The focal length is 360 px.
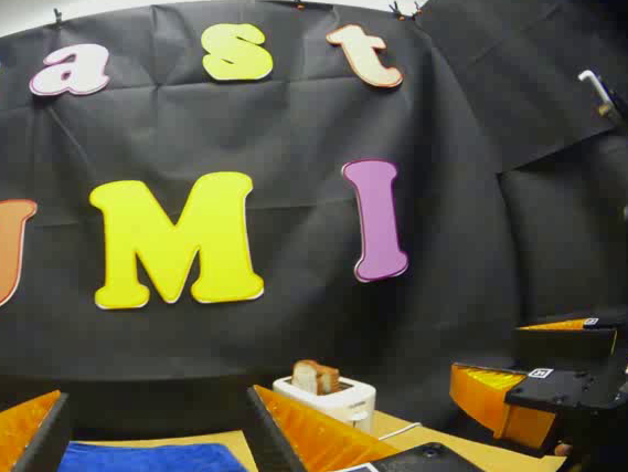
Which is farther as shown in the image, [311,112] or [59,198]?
[311,112]

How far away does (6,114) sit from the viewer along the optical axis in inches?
21.57

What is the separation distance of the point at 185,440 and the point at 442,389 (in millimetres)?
581

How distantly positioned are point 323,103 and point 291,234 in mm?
376

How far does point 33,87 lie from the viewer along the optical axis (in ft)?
1.895

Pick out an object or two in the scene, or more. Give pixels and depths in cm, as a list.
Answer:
- blue cloth (150, 464): 41.5 cm

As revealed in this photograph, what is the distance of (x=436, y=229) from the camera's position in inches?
30.53

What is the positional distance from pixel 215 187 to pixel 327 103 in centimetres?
37.6

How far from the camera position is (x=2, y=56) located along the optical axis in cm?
56.1

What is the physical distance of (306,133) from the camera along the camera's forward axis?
78.6 cm

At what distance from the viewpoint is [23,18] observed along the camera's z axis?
690mm

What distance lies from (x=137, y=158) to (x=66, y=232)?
22.7cm

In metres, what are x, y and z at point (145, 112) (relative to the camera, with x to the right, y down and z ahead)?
(-0.343, -0.316, 0.662)

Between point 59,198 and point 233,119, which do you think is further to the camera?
point 233,119

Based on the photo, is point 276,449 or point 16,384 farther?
point 16,384

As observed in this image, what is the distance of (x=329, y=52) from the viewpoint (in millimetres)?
864

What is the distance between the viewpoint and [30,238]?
1.699 feet

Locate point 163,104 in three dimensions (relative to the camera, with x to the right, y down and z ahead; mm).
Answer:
(-306, -338, 681)
